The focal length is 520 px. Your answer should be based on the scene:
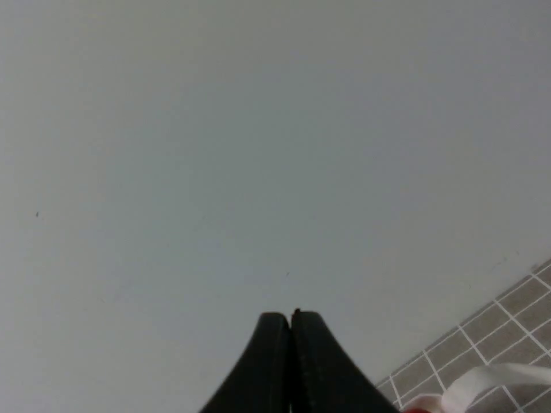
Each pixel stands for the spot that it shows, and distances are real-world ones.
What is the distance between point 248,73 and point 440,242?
27.1 cm

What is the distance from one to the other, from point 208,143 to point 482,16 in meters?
0.283

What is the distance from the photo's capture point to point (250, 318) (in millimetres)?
564

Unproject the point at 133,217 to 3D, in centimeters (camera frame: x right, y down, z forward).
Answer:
(-14.3, 1.1, 52.0)

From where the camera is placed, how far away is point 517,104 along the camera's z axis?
1.707 ft

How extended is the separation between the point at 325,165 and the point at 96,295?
27.3 centimetres

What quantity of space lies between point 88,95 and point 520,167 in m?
0.434

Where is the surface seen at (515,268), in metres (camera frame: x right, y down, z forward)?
(0.264, 0.069, 0.582)

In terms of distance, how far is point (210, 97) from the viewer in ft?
1.609

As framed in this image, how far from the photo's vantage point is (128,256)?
0.532m

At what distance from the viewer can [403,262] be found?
56.3 cm

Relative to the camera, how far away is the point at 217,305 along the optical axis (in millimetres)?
555

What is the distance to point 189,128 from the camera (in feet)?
1.632

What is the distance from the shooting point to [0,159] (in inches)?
19.31

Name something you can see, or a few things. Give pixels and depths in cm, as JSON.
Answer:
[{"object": "pale wall", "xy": [181, 143], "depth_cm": 50.1}]
